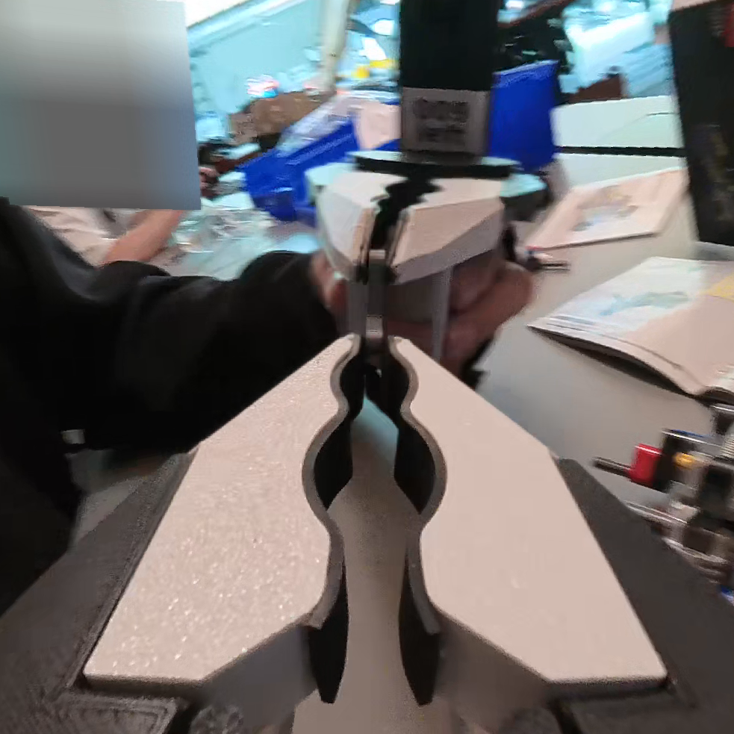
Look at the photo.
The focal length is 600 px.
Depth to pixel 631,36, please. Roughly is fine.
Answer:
about 445 centimetres
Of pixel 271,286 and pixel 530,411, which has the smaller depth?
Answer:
pixel 530,411
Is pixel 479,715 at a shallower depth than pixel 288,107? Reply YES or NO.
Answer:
YES
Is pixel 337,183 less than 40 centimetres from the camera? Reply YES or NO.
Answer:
YES
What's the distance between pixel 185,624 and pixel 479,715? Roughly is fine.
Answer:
about 4 centimetres
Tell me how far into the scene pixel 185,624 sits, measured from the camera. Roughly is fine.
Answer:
about 7 centimetres
